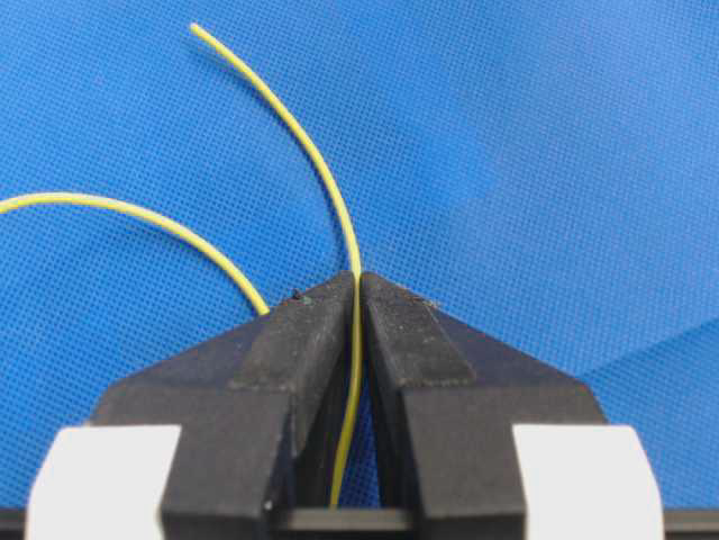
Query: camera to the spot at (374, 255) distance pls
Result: 0.154 metres
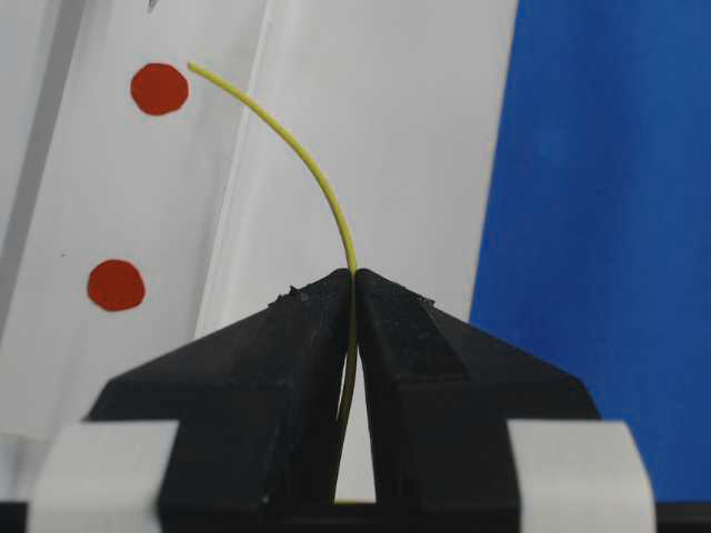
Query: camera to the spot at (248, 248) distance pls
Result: 0.234 metres
